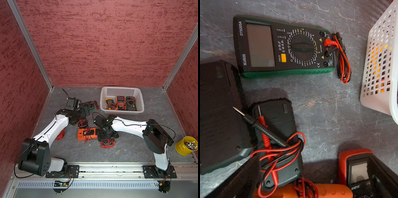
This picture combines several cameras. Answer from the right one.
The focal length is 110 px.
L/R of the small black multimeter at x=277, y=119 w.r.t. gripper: left
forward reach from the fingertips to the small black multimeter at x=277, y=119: 73 mm
